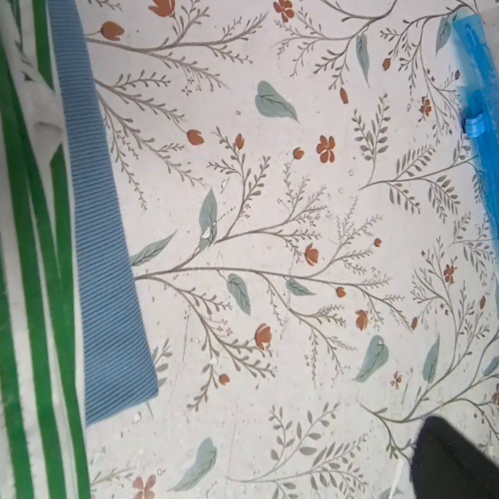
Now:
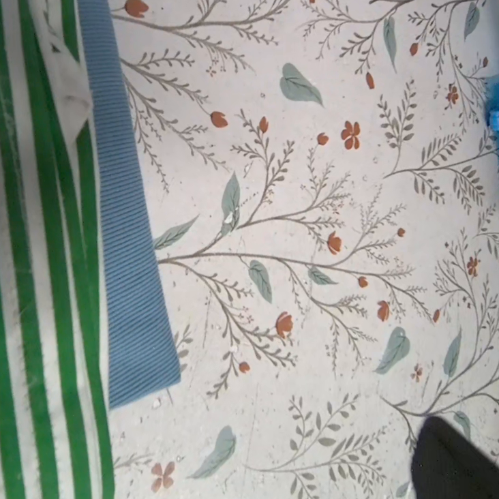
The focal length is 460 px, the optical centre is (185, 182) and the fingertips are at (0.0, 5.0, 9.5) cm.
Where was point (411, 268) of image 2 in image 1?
[388, 277]
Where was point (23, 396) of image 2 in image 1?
out of view
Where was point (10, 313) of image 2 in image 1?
out of view
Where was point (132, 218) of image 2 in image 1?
[108, 237]
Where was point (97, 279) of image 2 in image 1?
[71, 298]
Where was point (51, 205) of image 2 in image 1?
[25, 228]
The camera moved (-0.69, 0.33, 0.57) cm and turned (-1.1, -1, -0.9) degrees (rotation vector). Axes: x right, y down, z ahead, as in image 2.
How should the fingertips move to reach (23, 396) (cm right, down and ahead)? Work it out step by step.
Match in image 1: out of view, so can't triangulate
Depth: about 12.8 cm
Right of the camera: about -4.5 cm
Down from the camera: about 5.6 cm
From the fingertips = (right, down, depth) - fingertips = (-4.5, 5.6, 12.8) - (0.0, 5.0, 9.5) = (-4.5, 0.6, 3.3) cm
Between the fingers? no
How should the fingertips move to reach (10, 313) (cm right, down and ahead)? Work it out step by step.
Match in image 1: out of view, so can't triangulate
Depth: about 12.7 cm
Right of the camera: about -4.8 cm
Down from the camera: about 3.4 cm
From the fingertips = (right, down, depth) - fingertips = (-4.8, 3.4, 12.7) - (0.0, 5.0, 9.5) = (-4.8, -1.6, 3.2) cm
Between the fingers? no
